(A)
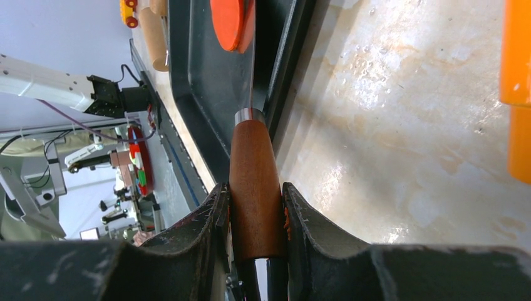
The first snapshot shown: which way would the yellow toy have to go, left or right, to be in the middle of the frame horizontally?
right
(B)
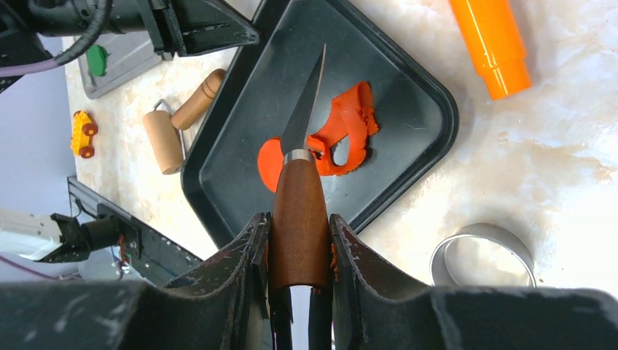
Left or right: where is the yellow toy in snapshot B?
left
